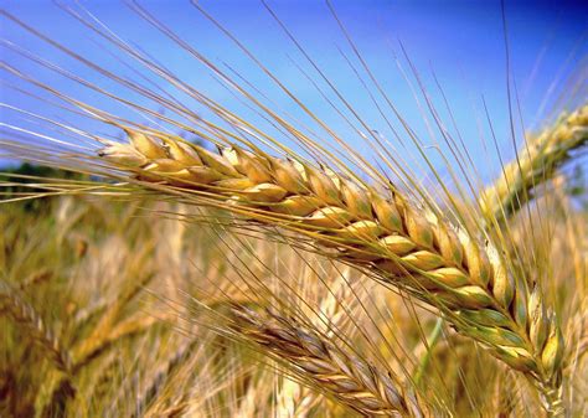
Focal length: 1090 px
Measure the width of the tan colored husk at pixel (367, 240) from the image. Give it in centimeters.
1.4

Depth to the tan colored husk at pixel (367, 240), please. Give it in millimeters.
187

